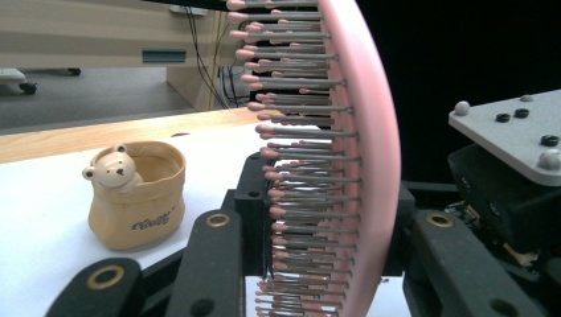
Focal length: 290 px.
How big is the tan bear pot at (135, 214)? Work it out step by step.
Real span ≈ 9.7 cm
Edges: (131, 142), (142, 243)
Span in pixels = √((142 - 131)² + (243 - 142)²) = 102 px
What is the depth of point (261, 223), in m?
0.083
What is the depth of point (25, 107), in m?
1.417
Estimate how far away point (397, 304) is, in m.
0.287
